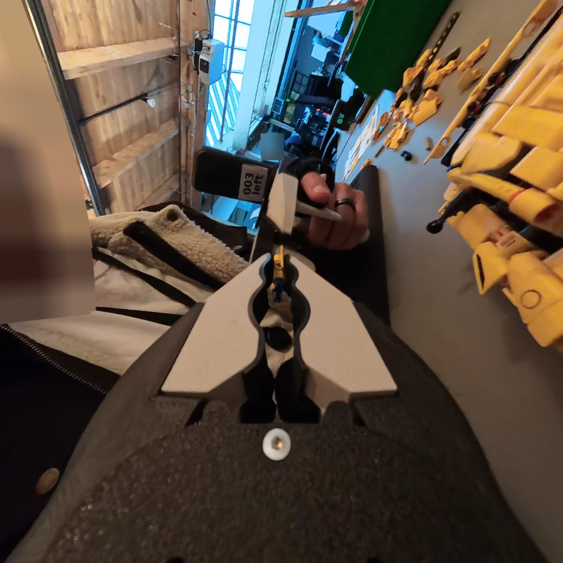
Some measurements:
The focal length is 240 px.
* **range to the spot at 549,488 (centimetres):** 8.8
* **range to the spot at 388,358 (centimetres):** 7.2
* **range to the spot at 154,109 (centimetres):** 410.6
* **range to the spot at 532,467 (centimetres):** 9.4
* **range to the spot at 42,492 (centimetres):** 17.7
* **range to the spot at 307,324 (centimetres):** 8.5
